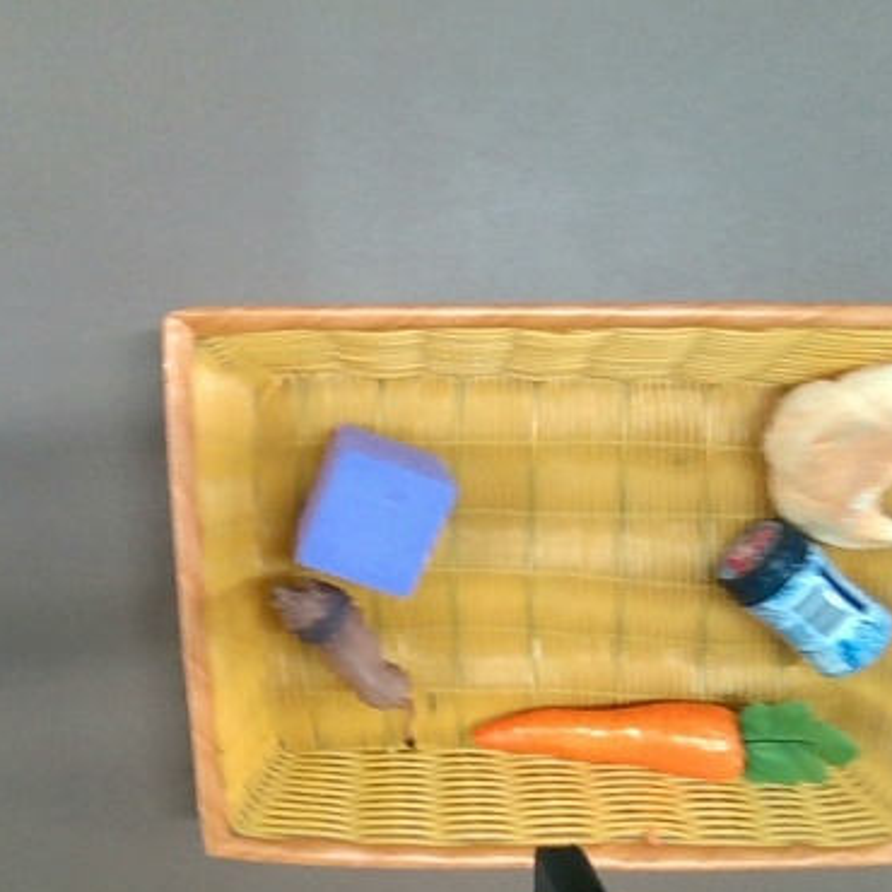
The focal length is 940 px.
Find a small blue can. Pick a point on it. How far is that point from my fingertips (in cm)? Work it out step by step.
Where the fingertips would meet: at (264, 861), depth ≈ 16.4 cm
Small blue can: at (784, 579), depth ≈ 47.2 cm
Forward = object depth − fingertip depth = 47.2 − 16.4 = 30.8 cm
Right of the fingertips ≈ 24.4 cm
Down from the fingertips ≈ -3.0 cm
Straight-line distance = √(forward² + right² + down²) = √(30.8² + 24.4² + (-3.0)²) = 39.4 cm
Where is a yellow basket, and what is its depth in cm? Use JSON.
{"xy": [596, 427], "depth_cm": 49.9}
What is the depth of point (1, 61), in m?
0.48
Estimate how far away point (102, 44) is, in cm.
47.7
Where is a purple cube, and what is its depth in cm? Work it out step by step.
Pixel: (382, 500)
Edge pixels: (352, 583), (400, 444)
Apparent size = √((400 − 352)² + (583 − 444)²) = 147 px
True size ≈ 7.5 cm
Distance = focal length × true size ÷ apparent size = 940 × 7.5 ÷ 147 = 48.0 cm
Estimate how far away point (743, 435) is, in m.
0.50
